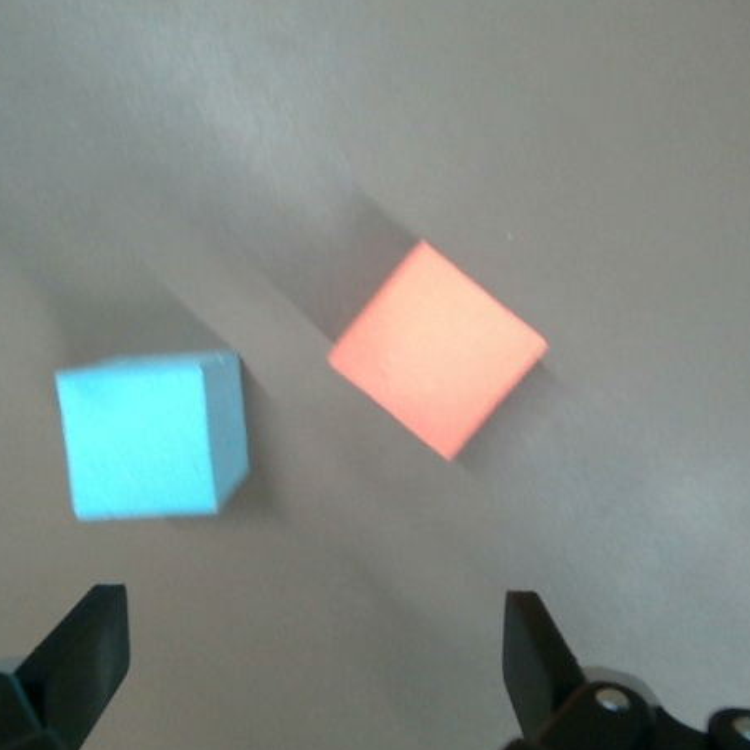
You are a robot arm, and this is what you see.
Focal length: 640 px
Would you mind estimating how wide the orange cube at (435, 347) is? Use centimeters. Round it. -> Approximately 7 cm
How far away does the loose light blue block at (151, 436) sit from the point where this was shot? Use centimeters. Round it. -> Approximately 25 cm
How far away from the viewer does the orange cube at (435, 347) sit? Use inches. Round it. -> Approximately 10 in
